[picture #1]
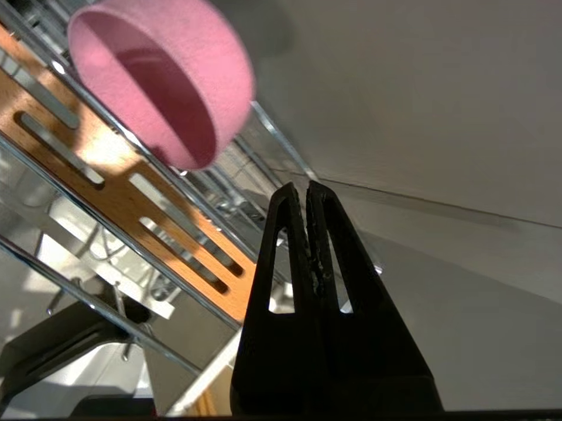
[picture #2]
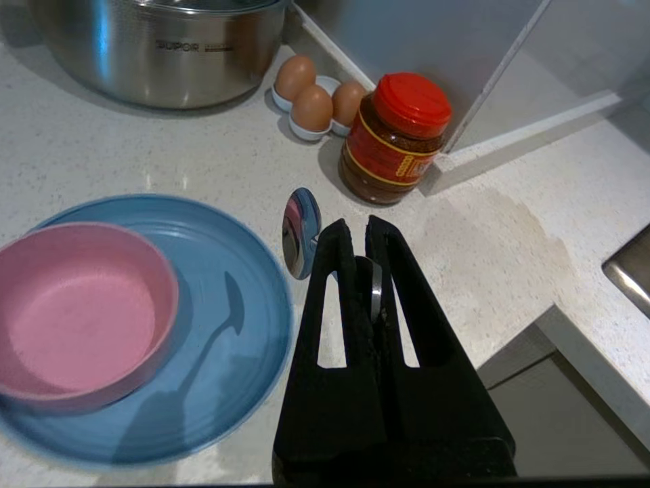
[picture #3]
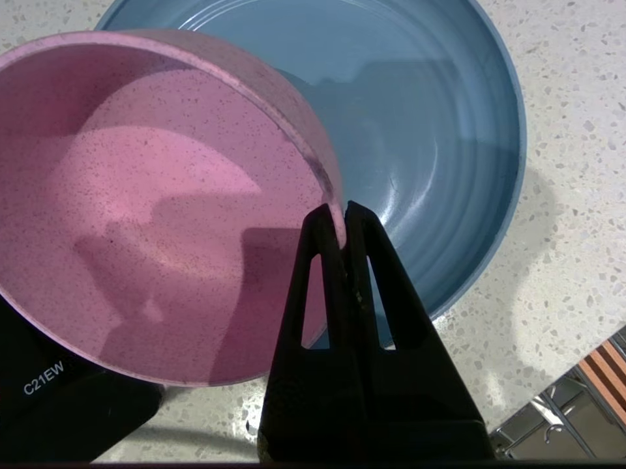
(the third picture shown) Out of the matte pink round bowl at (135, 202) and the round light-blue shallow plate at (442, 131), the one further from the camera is the round light-blue shallow plate.
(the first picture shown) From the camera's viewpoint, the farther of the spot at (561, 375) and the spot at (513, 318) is the spot at (513, 318).
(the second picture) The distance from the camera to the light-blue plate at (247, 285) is 35.6 cm.
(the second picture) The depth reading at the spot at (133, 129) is 42.9 cm.
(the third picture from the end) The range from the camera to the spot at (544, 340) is 24.7 cm.
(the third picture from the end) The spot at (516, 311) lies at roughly 27.0 cm from the camera.
